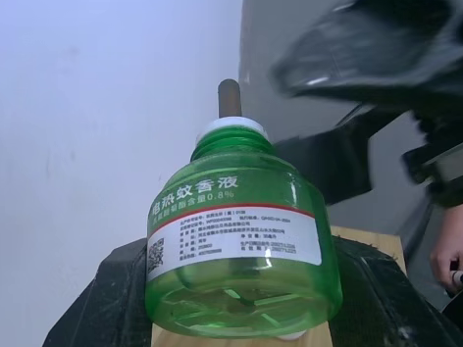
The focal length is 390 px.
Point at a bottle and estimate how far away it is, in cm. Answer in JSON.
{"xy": [242, 267], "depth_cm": 6.7}
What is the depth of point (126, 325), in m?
0.06
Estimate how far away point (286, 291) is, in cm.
6.9
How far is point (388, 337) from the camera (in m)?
0.06
